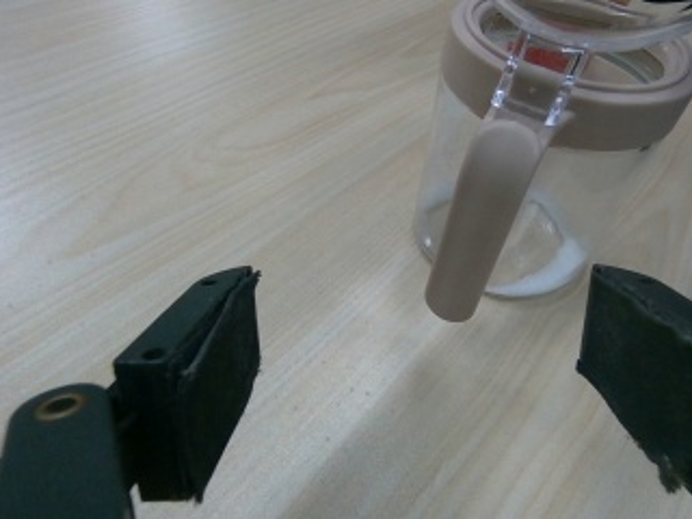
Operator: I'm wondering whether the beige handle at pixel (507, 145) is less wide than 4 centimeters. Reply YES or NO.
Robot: YES
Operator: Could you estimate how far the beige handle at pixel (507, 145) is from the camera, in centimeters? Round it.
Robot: 12 centimeters from the camera.
